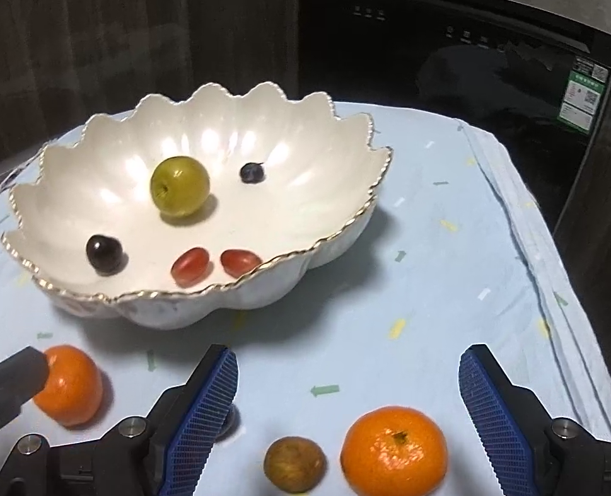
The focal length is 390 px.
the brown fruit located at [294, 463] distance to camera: 0.14 metres
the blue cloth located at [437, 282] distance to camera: 0.25 metres
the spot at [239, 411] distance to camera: 0.19 metres
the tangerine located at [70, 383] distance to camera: 0.16 metres
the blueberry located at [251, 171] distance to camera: 0.33 metres
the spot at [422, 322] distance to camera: 0.22 metres
